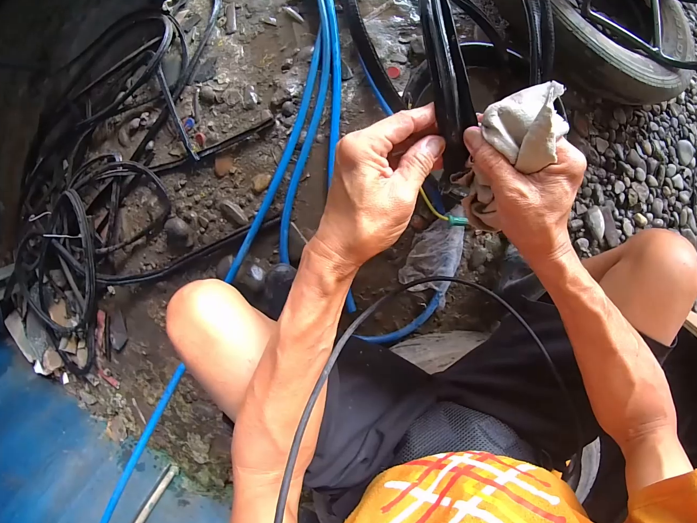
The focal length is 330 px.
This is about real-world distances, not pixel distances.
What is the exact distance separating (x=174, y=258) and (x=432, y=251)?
616 mm

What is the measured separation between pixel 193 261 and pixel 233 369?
1.718 feet

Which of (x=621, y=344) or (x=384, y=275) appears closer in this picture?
(x=621, y=344)

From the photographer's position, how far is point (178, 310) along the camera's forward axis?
0.28 m

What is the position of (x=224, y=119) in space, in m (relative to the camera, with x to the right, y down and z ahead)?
(-0.300, -0.333, 0.681)

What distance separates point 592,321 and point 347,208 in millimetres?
219

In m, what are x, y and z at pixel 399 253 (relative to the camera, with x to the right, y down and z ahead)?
(0.107, -0.016, 0.685)

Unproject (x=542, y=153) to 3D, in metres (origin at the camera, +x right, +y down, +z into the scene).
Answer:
(0.128, -0.077, 0.186)

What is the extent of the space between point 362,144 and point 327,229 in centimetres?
6.6

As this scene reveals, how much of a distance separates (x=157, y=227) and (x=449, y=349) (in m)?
0.74

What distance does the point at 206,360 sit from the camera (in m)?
0.28

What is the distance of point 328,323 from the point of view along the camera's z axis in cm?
25.5

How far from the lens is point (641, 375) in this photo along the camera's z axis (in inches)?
7.58

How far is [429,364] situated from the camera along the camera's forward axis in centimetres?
51.6

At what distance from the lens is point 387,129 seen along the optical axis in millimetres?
209

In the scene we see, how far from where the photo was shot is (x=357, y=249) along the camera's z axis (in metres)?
0.23

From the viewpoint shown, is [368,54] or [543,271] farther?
[368,54]

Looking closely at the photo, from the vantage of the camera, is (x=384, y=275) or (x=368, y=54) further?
(x=384, y=275)

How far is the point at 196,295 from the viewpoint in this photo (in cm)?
28.9

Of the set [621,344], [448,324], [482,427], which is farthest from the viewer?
[448,324]

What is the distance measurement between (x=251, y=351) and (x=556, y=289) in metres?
0.28

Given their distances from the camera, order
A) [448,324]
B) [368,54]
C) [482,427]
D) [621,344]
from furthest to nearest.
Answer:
1. [448,324]
2. [368,54]
3. [482,427]
4. [621,344]

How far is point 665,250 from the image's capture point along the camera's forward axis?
20.7cm
